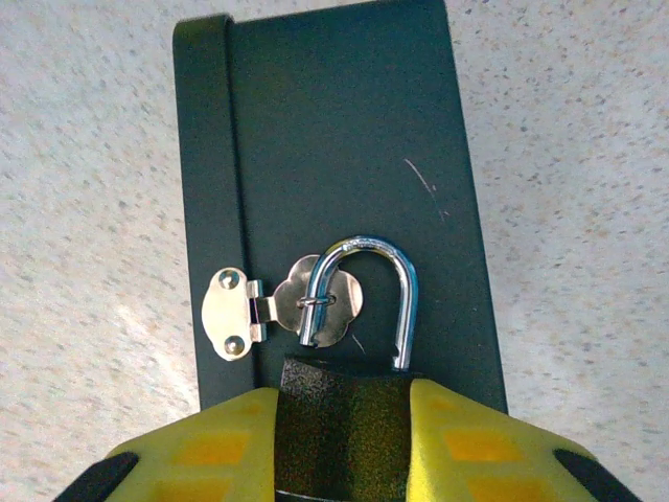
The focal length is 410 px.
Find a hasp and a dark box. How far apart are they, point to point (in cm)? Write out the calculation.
Hasp: at (232, 315), depth ≈ 10.8 cm
Dark box: at (335, 137), depth ≈ 11.3 cm
Offset in the image plane ≈ 5.5 cm
Depth offset = 11.3 − 10.8 = 0.5 cm
Total distance = √(offset in the image plane² + depth offset²) = √(5.5² + 0.5²) = 5.5 cm
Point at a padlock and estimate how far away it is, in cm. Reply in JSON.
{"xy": [340, 445], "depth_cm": 8.5}
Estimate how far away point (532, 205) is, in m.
0.222
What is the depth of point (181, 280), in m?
0.239
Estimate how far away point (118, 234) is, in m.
0.246
